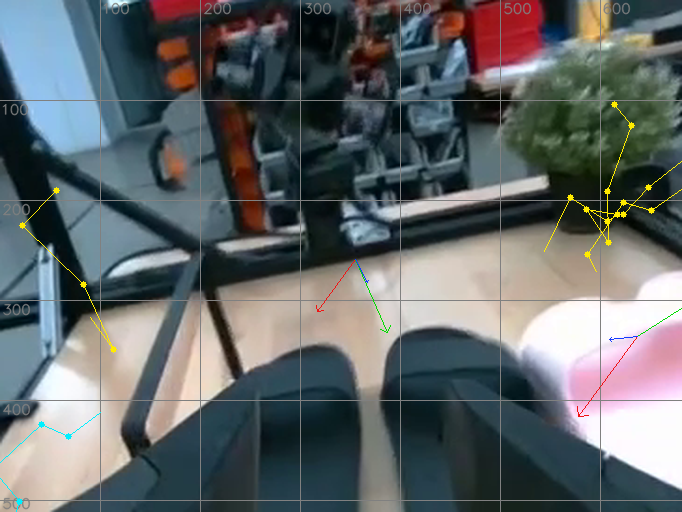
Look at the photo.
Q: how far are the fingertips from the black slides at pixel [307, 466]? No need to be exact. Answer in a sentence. Measured at the fingertips, my distance to the black slides at pixel [307, 466] is 28 centimeters.
